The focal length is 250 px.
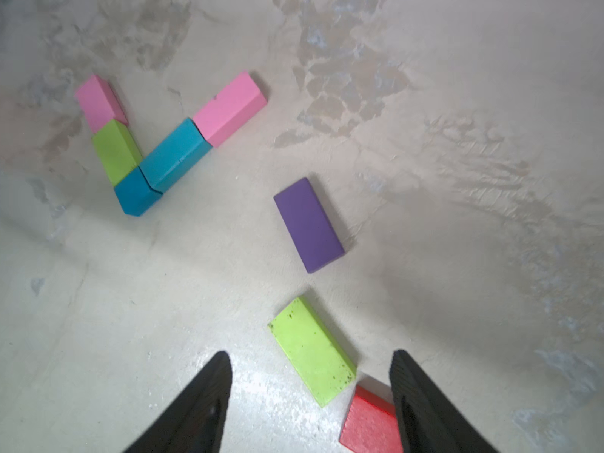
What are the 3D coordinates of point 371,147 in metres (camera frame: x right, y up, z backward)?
(0.055, 0.058, -0.197)

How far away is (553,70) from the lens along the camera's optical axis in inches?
6.90

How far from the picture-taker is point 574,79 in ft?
0.561

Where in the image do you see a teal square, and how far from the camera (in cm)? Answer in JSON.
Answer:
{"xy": [136, 194], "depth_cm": 22.6}

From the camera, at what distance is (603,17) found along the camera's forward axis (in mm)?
177

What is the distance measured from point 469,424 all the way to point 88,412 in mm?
288

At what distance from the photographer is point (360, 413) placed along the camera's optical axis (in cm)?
16.0

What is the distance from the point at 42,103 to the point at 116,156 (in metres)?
0.160

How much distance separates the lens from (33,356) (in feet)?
0.798

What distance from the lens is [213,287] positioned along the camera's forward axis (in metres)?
0.210

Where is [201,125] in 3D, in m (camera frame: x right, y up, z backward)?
(-0.087, 0.082, -0.223)

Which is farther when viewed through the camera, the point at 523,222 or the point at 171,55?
the point at 171,55

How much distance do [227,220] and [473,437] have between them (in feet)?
0.644

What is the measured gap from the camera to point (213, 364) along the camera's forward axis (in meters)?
0.087

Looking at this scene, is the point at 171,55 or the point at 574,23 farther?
the point at 171,55

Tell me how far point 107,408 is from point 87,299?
88 mm

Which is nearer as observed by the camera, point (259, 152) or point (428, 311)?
point (428, 311)

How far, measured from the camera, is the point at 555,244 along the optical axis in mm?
158
